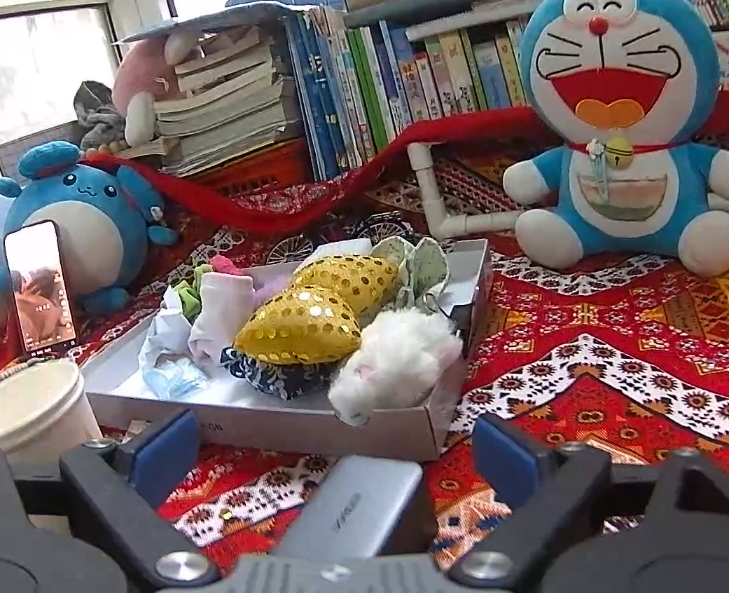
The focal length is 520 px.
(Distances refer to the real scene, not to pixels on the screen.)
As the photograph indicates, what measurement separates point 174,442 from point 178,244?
62.7 centimetres

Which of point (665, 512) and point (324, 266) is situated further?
point (324, 266)

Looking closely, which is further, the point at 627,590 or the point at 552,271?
the point at 552,271

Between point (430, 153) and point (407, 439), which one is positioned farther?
point (430, 153)

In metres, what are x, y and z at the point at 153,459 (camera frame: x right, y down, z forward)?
(-0.045, 0.036, 0.103)

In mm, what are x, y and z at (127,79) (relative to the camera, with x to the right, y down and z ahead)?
(-334, -308, 641)

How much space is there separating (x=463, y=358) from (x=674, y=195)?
22.2 centimetres

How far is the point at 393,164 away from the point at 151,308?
34.4cm

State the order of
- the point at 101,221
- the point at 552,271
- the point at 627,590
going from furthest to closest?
the point at 101,221 → the point at 552,271 → the point at 627,590

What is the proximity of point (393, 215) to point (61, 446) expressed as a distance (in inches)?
17.39

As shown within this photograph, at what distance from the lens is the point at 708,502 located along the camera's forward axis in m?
0.071

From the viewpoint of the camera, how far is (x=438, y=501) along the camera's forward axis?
227 mm

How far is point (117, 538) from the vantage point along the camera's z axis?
0.202 feet

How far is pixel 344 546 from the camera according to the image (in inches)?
6.81

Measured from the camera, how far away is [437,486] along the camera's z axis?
236 millimetres

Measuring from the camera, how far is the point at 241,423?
0.290m

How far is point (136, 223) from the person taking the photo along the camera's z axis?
25.36 inches

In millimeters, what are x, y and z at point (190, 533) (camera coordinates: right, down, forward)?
(-89, 124, 241)

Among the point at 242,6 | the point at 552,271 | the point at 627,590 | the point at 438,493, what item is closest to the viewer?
the point at 627,590

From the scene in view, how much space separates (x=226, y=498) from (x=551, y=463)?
0.716 ft

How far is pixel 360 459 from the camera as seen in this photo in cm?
21.6

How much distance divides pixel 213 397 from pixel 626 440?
0.277 m

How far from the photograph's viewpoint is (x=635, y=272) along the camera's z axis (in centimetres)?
38.0
